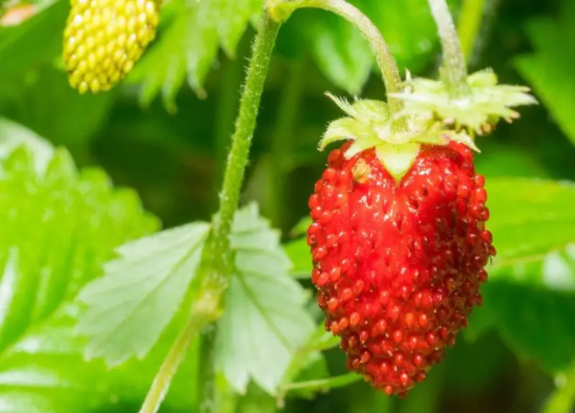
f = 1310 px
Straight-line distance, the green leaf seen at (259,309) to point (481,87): 1.3 in.
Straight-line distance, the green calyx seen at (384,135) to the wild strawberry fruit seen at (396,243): 0.3 in.
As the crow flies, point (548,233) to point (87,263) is 1.7 in.
